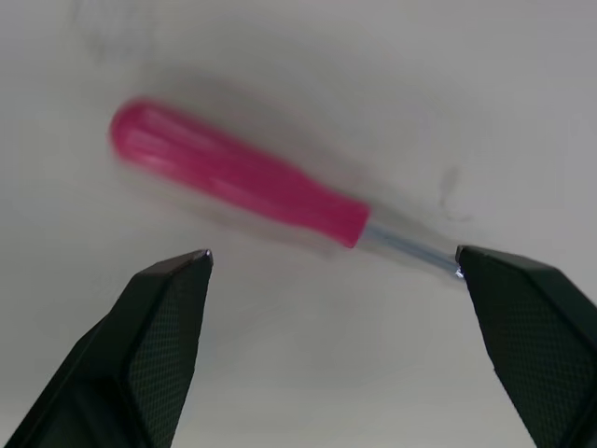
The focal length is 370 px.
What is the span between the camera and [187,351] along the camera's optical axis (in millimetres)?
80

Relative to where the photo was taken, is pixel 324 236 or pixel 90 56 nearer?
pixel 90 56

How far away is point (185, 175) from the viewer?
11.6 centimetres

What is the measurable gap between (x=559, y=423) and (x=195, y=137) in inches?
4.39

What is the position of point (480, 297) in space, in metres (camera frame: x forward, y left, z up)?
(0.090, -0.045, -0.018)

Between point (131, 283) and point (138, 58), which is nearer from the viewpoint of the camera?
point (131, 283)

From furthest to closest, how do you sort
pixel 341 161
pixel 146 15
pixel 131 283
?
1. pixel 341 161
2. pixel 146 15
3. pixel 131 283

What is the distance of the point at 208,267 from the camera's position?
0.098 metres

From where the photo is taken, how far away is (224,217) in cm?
13.0

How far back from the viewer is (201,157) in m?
0.114

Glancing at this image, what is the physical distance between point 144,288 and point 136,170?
6.5cm

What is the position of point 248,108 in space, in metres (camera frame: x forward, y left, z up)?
(0.123, 0.017, 0.039)

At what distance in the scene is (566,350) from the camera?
0.199 feet

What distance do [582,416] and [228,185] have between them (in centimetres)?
10.1

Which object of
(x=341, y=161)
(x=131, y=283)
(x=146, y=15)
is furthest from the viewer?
(x=341, y=161)

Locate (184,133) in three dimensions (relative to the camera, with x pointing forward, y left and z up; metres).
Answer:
(0.113, 0.035, 0.029)

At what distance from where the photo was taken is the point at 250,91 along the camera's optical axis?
0.122 meters

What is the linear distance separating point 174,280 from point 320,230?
0.218ft

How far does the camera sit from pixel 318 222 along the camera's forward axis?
0.129 meters

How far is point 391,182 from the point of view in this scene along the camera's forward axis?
5.49 inches

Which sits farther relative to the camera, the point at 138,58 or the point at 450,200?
the point at 450,200

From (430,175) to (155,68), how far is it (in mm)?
104

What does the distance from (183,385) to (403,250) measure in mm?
96
